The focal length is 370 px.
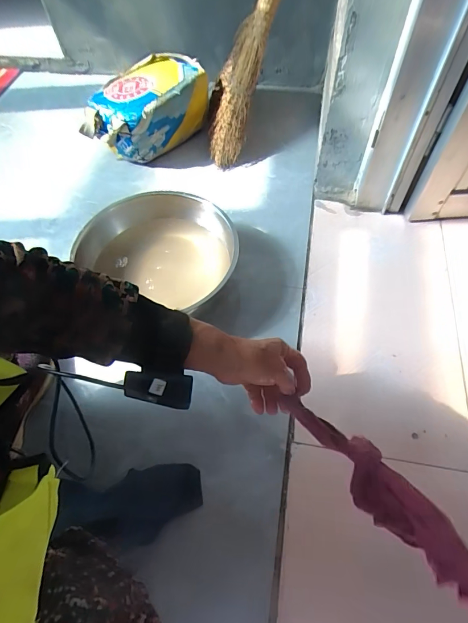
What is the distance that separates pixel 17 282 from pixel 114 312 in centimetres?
8.7

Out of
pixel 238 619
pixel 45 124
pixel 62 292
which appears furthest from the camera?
pixel 45 124

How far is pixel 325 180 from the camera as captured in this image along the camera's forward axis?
940 mm

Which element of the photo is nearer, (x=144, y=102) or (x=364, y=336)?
(x=364, y=336)

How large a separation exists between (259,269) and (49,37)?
43.63 inches

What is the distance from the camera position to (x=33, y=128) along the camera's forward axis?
1149 mm

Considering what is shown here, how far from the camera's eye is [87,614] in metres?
0.224

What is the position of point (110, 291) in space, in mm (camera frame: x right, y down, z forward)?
(-121, -19, 359)

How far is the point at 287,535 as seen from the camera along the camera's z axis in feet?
1.848

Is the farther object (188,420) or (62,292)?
(188,420)

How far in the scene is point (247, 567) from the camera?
559 millimetres

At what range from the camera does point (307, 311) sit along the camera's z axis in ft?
2.527

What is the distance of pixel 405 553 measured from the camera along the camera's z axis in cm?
52.5

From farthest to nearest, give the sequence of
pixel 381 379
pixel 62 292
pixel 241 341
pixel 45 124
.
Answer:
1. pixel 45 124
2. pixel 381 379
3. pixel 241 341
4. pixel 62 292

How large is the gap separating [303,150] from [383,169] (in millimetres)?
270

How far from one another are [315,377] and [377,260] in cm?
33.8

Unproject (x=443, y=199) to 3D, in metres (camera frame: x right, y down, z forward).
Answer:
(0.481, -0.259, 0.842)

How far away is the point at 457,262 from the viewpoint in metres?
0.809

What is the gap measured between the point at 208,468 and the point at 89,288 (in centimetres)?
41.3

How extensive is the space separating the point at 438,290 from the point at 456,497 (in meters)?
0.402

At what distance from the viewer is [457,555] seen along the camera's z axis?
32.6 centimetres

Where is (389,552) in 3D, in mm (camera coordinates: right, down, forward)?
(225, 350, 530)
